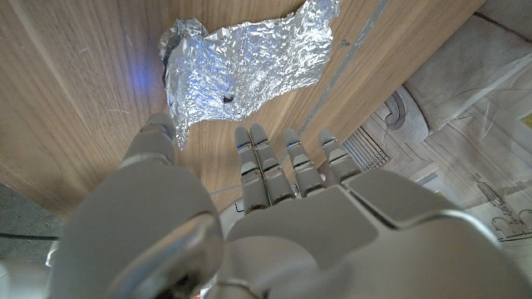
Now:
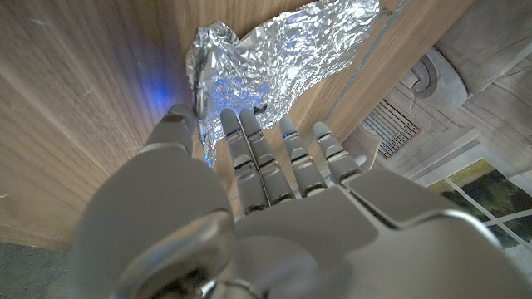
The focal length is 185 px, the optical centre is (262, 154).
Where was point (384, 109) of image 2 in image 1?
[361, 135]
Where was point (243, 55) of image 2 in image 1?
[210, 47]
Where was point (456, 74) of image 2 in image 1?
[420, 112]
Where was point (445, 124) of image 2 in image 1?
[410, 155]
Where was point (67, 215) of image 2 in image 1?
[45, 161]
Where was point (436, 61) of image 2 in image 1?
[405, 98]
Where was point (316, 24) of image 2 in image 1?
[273, 36]
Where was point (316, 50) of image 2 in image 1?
[278, 58]
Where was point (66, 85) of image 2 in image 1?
[66, 40]
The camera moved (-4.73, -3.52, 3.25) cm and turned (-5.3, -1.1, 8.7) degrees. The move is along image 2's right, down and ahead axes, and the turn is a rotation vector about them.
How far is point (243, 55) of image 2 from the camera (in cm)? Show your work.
In image 1: (210, 47)
Lens distortion: small, but non-square pixels can throw off triangulation
Depth ≈ 13.8 cm
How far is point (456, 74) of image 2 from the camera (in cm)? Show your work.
In image 1: (420, 112)
Lens distortion: small, but non-square pixels can throw off triangulation
Depth ≈ 40.8 cm
